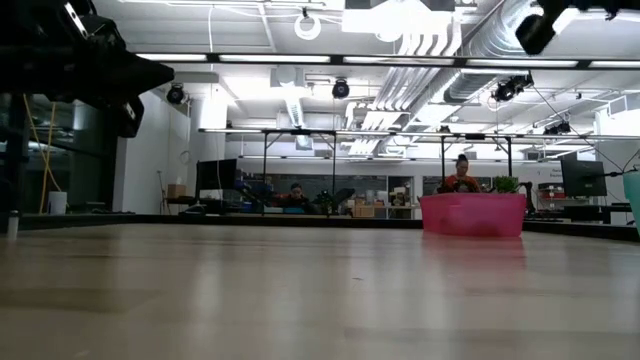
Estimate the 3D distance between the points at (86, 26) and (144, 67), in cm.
9.4
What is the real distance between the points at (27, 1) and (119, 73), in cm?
14.1
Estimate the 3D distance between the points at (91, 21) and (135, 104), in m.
0.112
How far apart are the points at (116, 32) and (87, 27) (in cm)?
3.8
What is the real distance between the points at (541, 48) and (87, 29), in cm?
58.1
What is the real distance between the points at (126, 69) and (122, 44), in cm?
10.3
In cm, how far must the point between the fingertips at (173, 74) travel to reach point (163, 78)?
1.3
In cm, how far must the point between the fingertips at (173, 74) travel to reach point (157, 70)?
1.8
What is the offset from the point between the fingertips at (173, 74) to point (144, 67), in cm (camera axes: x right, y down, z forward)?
-2.7, -0.3, -1.5
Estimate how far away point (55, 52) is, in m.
0.363
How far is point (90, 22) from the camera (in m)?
0.400
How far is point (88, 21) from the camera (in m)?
0.401
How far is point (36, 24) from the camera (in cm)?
38.4
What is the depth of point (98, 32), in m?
0.402
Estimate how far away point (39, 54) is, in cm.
36.0
